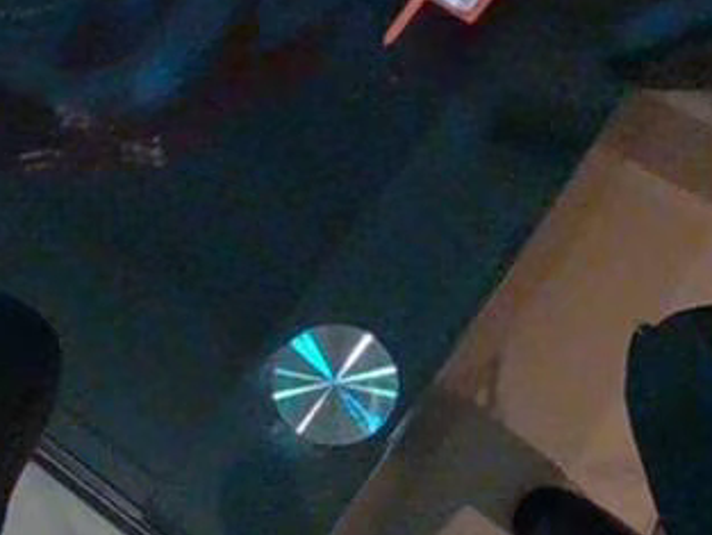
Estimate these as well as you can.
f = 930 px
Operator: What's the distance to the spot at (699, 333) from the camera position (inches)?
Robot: 3.6 inches.
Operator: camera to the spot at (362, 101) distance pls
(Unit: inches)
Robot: 9.4 inches.
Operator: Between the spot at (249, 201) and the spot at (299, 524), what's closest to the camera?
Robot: The spot at (299, 524).
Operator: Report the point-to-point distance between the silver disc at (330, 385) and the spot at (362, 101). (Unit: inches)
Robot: 3.0 inches.
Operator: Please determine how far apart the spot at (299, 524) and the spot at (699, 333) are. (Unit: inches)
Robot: 4.8 inches.
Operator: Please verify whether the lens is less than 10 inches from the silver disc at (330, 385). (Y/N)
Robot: Y.
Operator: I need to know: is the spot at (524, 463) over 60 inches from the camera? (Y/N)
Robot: N.
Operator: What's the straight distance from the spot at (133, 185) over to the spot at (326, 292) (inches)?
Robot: 2.2 inches.
